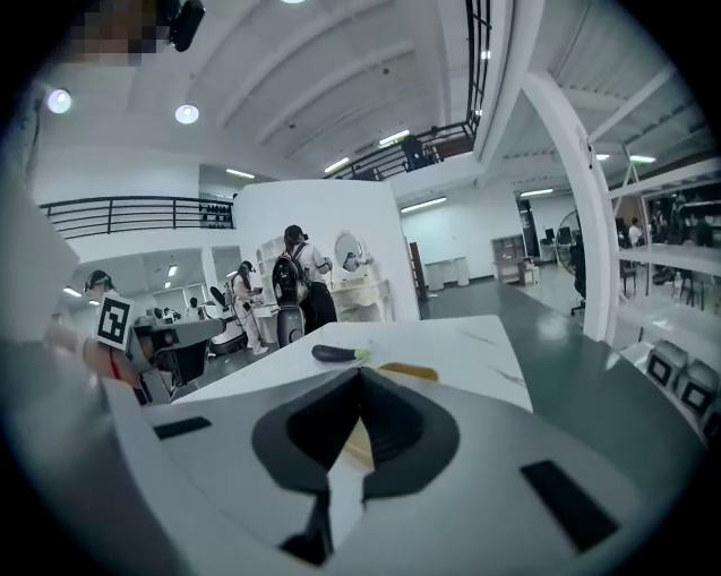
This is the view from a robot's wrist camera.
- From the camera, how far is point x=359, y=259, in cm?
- I'd estimate 222.5 cm.
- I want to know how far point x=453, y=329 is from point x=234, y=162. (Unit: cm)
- Approximately 649.0 cm.
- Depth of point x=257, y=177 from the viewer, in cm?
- Somewhere near 460.3 cm.
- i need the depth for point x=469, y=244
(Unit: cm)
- Around 384.5 cm.
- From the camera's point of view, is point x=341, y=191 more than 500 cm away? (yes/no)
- no
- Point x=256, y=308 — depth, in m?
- 2.486 m.
